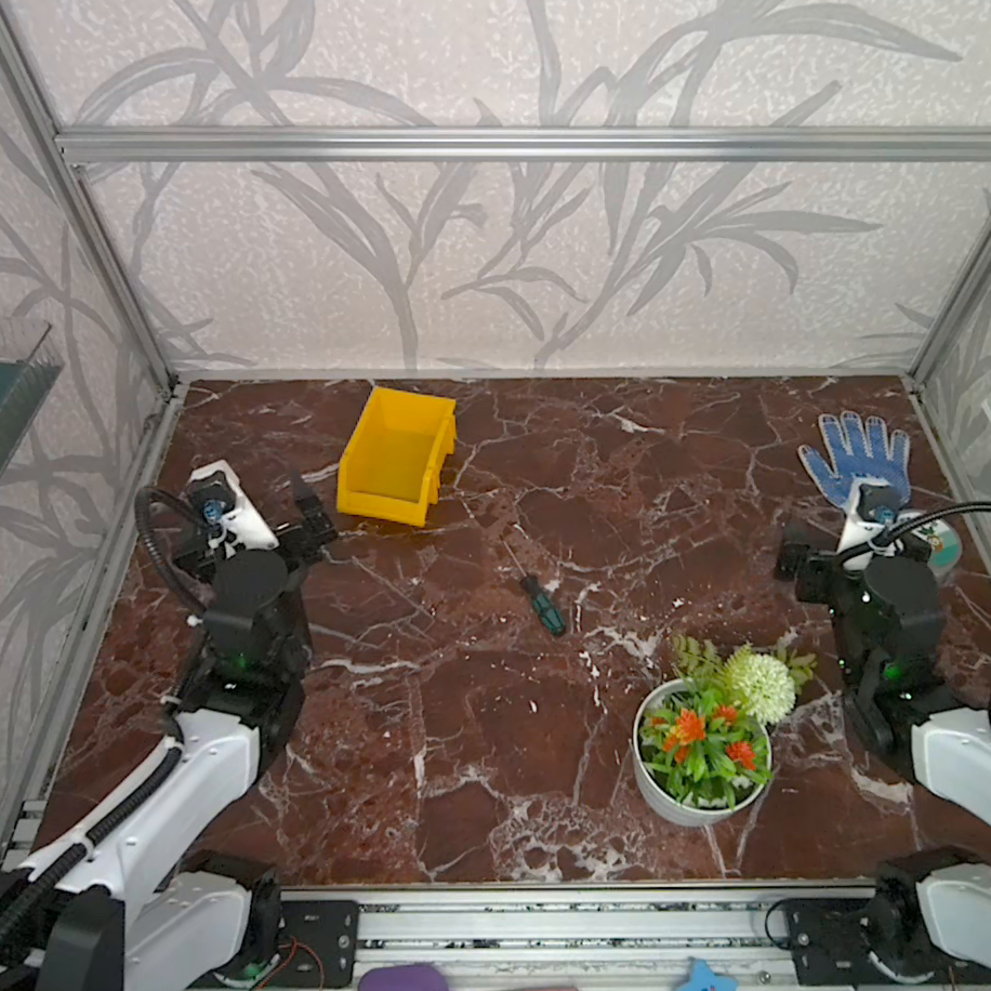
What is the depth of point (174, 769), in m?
0.535
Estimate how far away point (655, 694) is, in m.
0.799
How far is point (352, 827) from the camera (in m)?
0.824
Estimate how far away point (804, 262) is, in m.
1.131
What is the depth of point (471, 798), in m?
0.845
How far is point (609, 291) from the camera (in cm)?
116.5
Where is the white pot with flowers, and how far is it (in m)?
(701, 739), 0.689 m
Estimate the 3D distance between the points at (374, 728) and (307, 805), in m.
0.102
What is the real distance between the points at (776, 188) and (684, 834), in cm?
79.0
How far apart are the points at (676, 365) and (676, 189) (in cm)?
31.3
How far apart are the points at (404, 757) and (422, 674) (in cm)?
9.6
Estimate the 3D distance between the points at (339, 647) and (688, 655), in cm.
41.3
